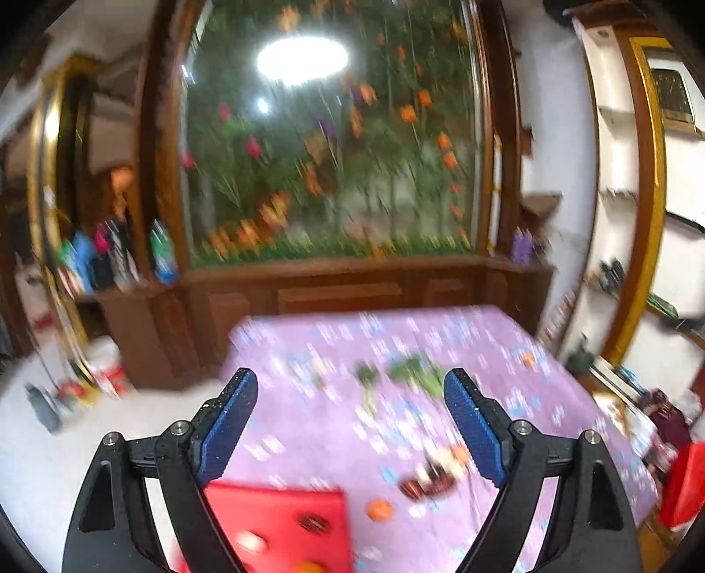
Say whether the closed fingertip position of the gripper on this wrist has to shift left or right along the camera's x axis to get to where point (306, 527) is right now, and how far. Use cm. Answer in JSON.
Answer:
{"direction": "left", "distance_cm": 6.1}

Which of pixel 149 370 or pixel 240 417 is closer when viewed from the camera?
pixel 240 417

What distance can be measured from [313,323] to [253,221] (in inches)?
31.25

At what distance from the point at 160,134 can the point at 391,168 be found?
141.8 cm

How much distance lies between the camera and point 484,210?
1465mm

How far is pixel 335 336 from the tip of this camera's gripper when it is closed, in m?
0.63

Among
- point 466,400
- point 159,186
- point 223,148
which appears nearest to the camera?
point 466,400

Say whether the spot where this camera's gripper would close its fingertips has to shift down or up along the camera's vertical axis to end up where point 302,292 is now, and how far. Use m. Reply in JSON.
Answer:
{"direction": "up", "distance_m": 0.058}

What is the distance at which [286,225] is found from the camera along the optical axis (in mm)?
1370

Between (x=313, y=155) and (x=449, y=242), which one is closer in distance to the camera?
(x=313, y=155)

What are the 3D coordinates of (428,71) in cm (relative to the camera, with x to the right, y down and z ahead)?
(43.9, -128.3, 110.1)

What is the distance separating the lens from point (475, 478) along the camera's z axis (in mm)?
342

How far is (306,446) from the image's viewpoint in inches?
16.73

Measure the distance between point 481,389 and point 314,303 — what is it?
106.4 centimetres

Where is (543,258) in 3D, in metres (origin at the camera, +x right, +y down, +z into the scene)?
(1.349, -0.269, 1.546)

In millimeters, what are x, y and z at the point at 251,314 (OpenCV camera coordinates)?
(-561, 102, 1445)

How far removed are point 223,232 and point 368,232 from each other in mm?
800

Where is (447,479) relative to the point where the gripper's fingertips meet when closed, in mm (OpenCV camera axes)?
(148, 247, 200)

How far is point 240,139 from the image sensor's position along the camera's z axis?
1125 millimetres

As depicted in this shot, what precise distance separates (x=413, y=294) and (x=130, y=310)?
165.0 centimetres

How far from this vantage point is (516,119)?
3.980ft

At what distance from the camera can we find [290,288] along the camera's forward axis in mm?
1420

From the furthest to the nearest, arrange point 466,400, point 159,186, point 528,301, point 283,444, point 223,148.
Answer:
1. point 528,301
2. point 159,186
3. point 223,148
4. point 283,444
5. point 466,400

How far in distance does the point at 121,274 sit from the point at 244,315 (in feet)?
2.91

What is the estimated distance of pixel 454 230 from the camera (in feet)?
5.08

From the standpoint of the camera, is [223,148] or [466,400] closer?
[466,400]

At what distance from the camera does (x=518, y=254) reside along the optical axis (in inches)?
58.69
